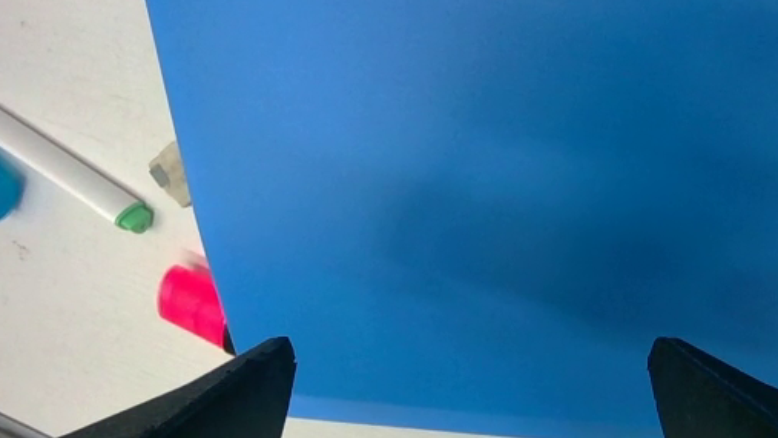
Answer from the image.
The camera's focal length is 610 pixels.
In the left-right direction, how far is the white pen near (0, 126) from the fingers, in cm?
19.3 to the left

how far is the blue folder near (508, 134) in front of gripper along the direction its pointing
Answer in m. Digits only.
0.054

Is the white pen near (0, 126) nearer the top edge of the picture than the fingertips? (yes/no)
yes

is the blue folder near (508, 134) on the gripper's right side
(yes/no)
yes

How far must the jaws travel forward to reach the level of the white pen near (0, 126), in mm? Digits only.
125

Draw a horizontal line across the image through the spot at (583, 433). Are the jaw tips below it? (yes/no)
no

